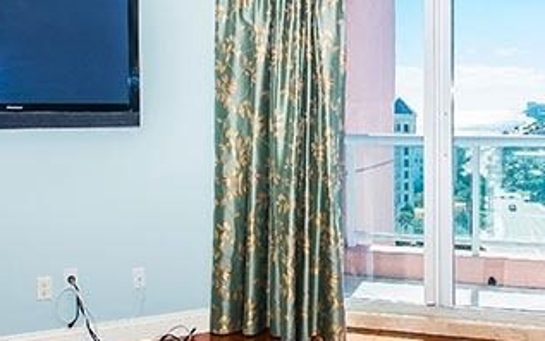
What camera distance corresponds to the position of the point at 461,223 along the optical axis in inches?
166

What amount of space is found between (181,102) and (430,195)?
142cm

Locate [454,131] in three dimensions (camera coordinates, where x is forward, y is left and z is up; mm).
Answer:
(3825, -969, 204)

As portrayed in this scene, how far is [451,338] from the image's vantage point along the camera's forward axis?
3.81m

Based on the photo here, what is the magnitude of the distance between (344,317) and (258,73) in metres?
1.34

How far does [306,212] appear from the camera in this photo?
12.4 ft

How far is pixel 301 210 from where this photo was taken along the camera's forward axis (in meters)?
3.82

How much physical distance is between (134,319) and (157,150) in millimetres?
881

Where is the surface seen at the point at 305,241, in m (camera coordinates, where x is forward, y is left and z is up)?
(3.79, -0.17, -0.37)

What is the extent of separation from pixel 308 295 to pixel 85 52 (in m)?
1.64

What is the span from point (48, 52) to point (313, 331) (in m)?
1.90

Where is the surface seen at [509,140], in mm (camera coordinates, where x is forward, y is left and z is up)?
(3998, -1328, 166)

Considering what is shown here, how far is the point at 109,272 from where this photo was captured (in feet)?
12.8

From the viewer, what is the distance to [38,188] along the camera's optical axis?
147 inches

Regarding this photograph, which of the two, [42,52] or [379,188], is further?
[379,188]

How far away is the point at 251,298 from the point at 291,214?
0.51 metres

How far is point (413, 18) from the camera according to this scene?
390cm

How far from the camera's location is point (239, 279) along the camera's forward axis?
4.01 m

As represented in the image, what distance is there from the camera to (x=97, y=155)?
3.82 m
